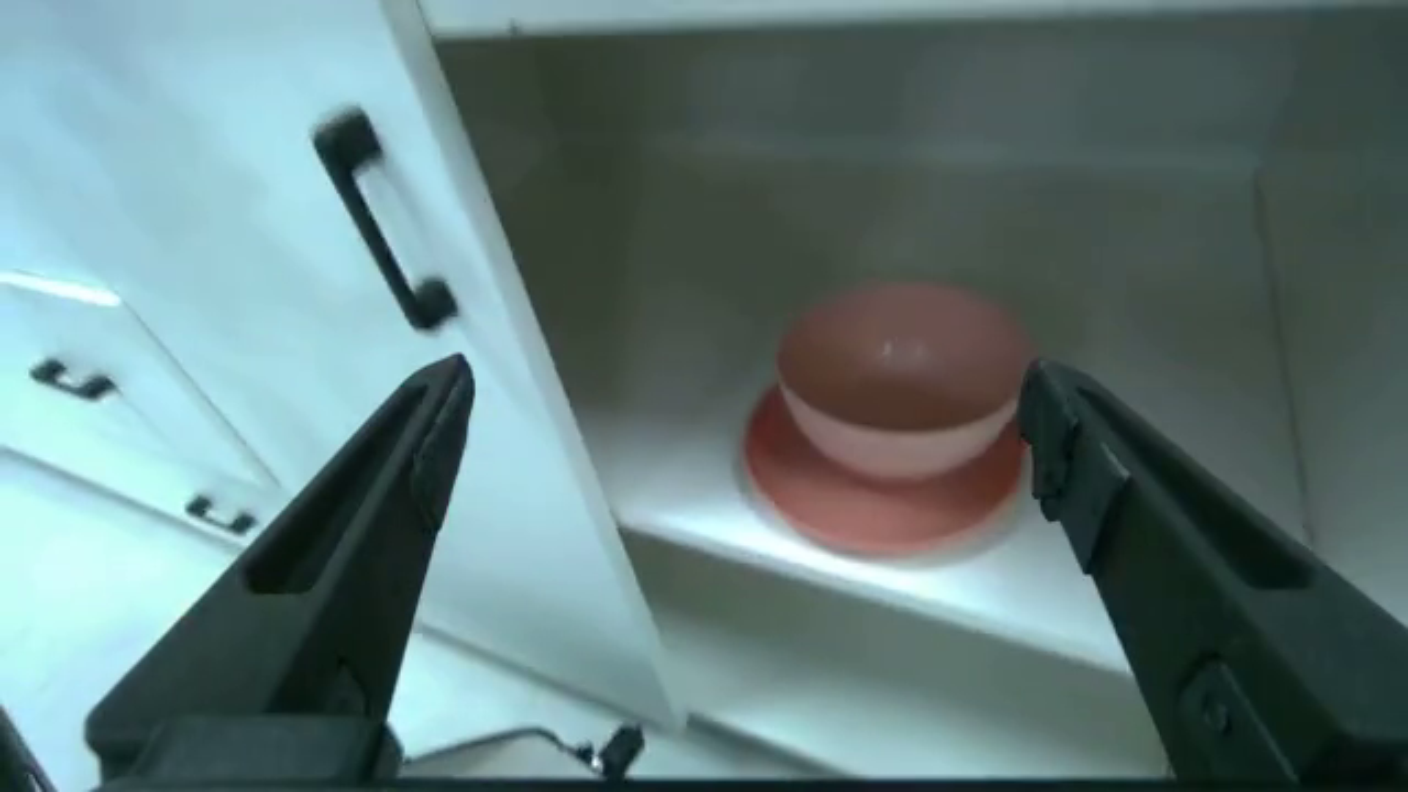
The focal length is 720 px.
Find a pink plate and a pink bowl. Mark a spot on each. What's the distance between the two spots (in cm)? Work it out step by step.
Pink plate: at (872, 518), depth ≈ 38.5 cm
Pink bowl: at (907, 355), depth ≈ 45.6 cm
Difference across the image ≈ 10.0 cm
Depth difference = 45.6 - 38.5 = 7.1 cm
Total distance = sqrt(difference across the image^2 + depth difference^2) = sqrt(10.0^2 + 7.1^2) = 12.3 cm
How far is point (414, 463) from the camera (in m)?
0.097
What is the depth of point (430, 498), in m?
0.101
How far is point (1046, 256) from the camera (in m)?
0.525
